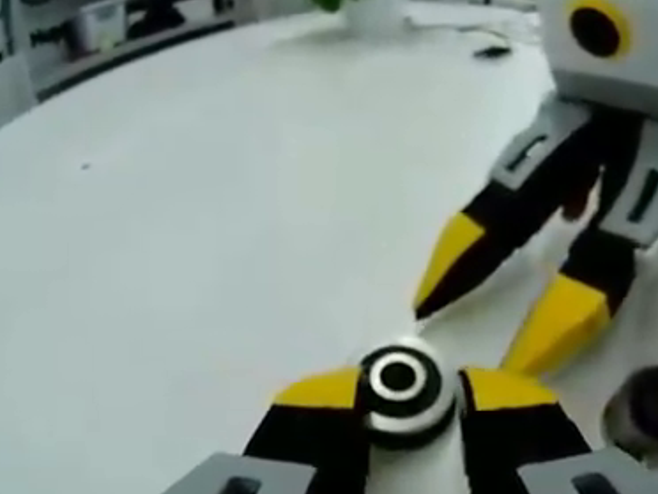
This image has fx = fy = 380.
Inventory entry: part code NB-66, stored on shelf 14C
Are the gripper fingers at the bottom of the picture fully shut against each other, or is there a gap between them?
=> There is a gap between them, with a round object sitting in it.
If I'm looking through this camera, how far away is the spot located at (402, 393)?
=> 12.1 cm
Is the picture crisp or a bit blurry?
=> A bit blurry
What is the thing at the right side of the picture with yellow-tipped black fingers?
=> It looks like another robot gripper, with a grey and black body.
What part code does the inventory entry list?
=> NB-66
